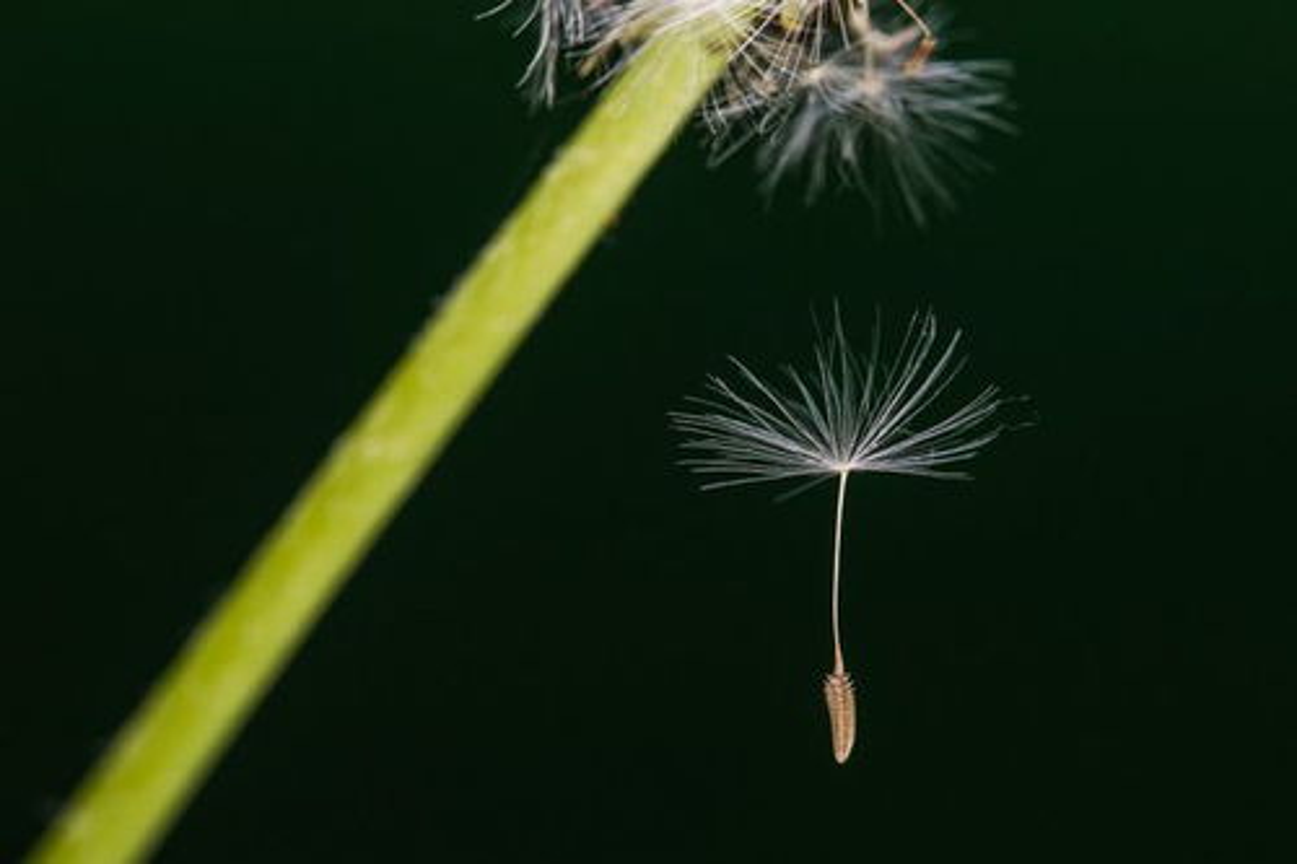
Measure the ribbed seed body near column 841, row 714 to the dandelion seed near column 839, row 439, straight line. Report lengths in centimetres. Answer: 2.2 cm
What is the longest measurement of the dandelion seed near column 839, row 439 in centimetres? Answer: 2.1 cm
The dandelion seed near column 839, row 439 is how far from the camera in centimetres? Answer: 11.6 cm
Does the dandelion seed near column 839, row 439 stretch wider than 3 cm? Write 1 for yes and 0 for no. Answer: 0
